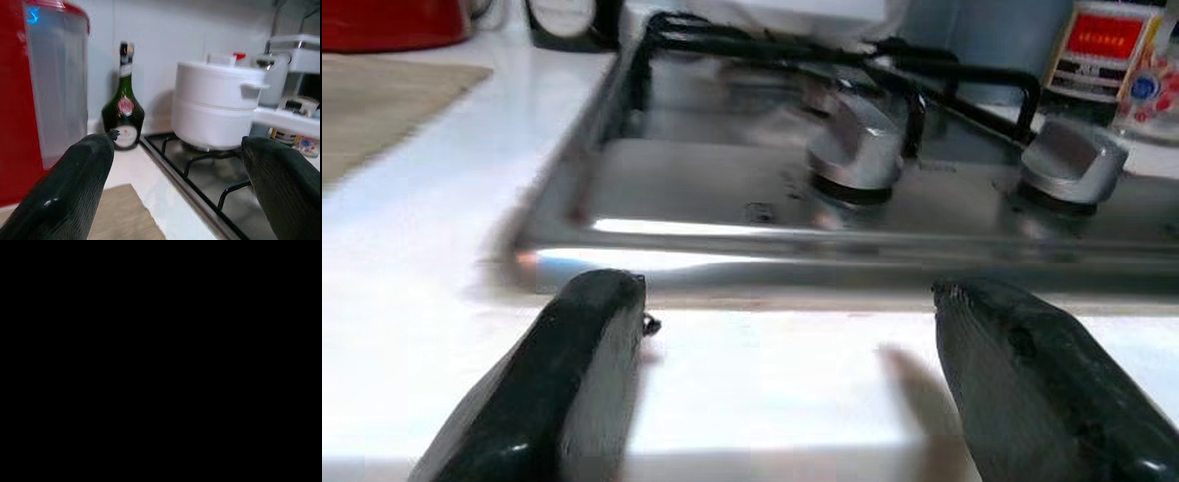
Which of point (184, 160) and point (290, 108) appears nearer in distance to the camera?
point (184, 160)

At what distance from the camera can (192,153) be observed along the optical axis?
469 mm

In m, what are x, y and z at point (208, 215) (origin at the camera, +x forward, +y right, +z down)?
(0.307, 0.072, 0.144)

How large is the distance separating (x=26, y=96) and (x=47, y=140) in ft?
0.21

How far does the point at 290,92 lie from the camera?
87.8 centimetres

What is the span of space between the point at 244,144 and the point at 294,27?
2.974 feet

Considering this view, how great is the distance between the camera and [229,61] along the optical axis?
41.9 cm

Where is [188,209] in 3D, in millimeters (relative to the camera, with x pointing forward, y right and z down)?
(328, 46, 145)

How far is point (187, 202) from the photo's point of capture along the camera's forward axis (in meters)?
0.34

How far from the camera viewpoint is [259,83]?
14.92 inches

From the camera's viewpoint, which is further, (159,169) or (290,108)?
(290,108)

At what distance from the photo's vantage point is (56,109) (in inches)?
10.61

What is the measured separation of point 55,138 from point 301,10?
3.101ft

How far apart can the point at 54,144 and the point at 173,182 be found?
8.58 inches

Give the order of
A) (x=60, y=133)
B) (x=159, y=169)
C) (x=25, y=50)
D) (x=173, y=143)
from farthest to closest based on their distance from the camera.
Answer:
1. (x=173, y=143)
2. (x=159, y=169)
3. (x=60, y=133)
4. (x=25, y=50)

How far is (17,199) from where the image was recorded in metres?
0.28

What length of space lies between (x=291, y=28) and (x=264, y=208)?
0.91m

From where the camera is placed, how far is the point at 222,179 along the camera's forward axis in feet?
1.27

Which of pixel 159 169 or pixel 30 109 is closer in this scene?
pixel 30 109

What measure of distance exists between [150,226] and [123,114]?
0.23 meters

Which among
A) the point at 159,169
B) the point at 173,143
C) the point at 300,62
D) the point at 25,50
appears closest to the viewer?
the point at 25,50

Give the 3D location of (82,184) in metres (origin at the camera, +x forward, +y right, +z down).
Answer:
(0.063, -0.024, 0.020)

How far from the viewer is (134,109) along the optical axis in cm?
45.1
